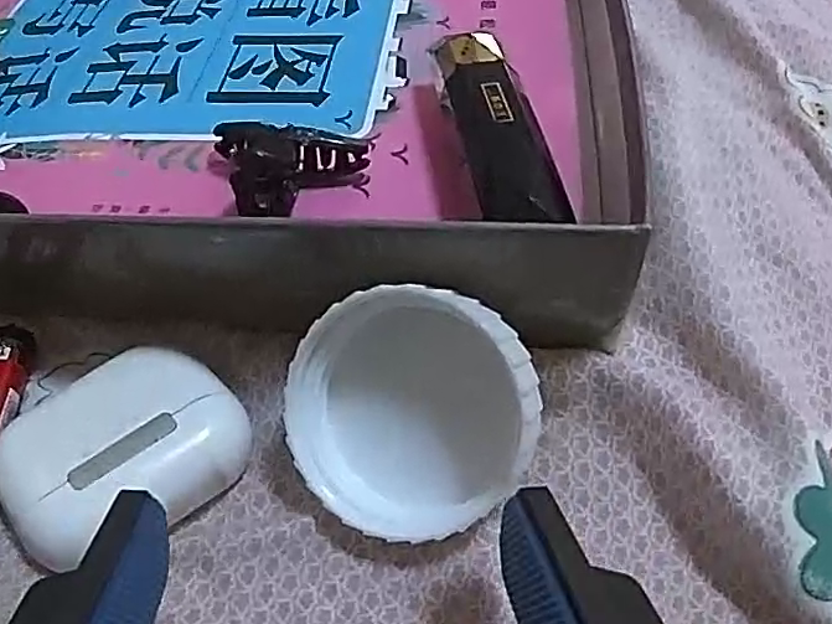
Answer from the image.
[INFO] the white lid at (412, 396) grasp width (cm): 5
[INFO] deeper object, the white lid at (412, 396) vs the black hair clip at (274, 161): black hair clip
